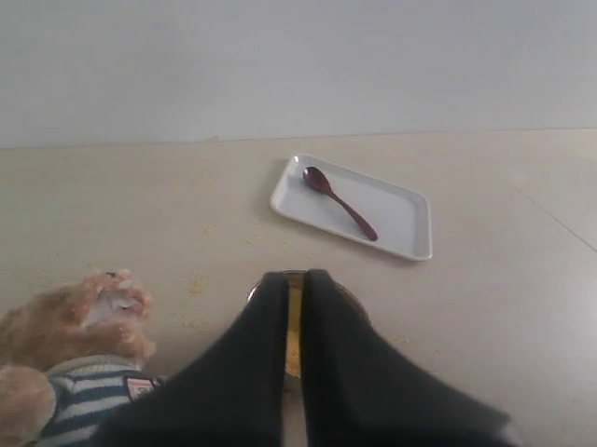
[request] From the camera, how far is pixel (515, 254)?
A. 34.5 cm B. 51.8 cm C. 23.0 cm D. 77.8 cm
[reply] D
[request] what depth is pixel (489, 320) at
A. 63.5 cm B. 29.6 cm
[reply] A
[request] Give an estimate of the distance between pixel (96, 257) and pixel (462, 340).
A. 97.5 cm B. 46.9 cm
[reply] B
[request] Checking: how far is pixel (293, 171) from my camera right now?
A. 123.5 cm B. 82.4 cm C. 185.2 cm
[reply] B
